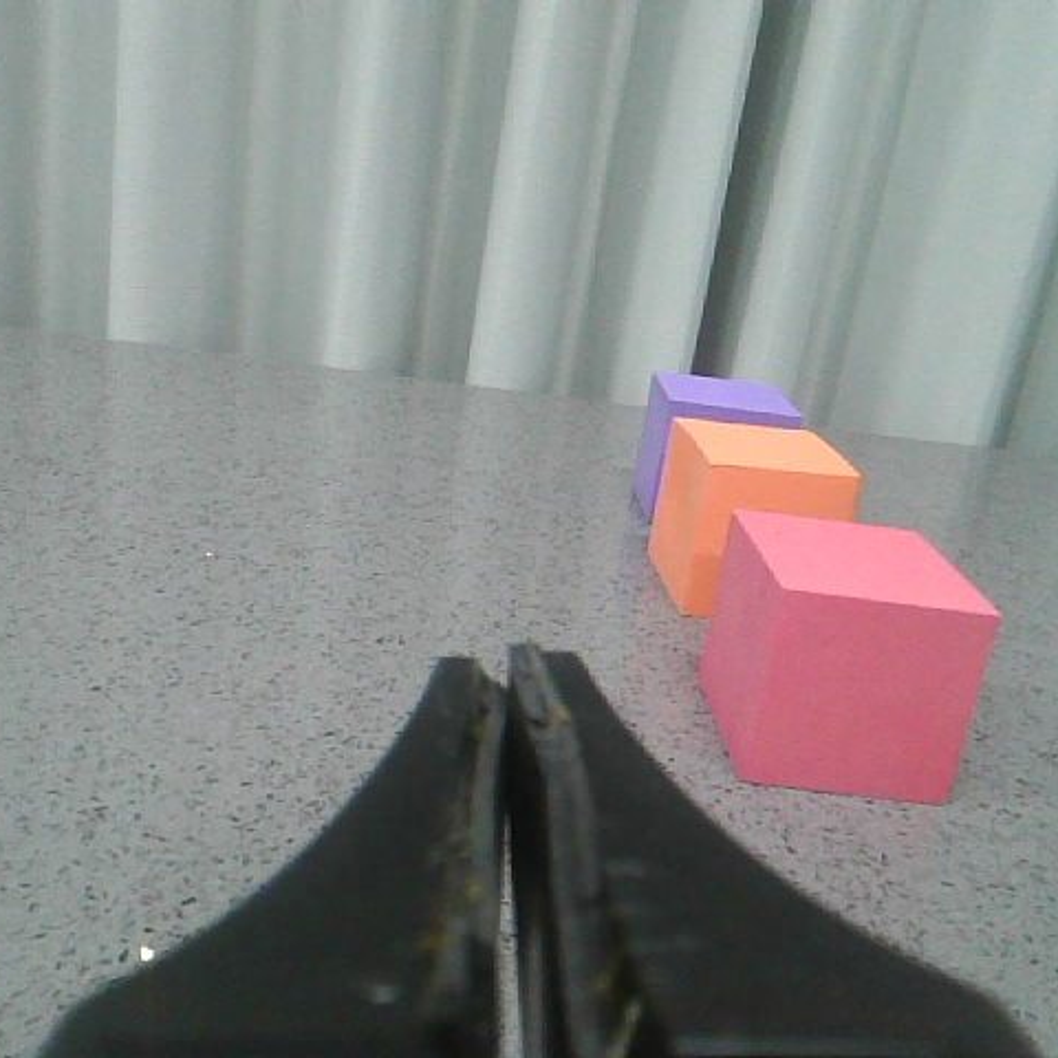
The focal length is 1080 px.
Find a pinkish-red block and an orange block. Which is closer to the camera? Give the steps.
Pinkish-red block: at (849, 640), depth ≈ 29.3 cm
Orange block: at (728, 468), depth ≈ 39.1 cm
Depths: 29.3 < 39.1
Closer: pinkish-red block
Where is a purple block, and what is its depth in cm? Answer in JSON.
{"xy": [679, 395], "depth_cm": 49.1}
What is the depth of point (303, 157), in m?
0.684
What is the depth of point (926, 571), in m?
0.313
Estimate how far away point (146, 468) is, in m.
0.479
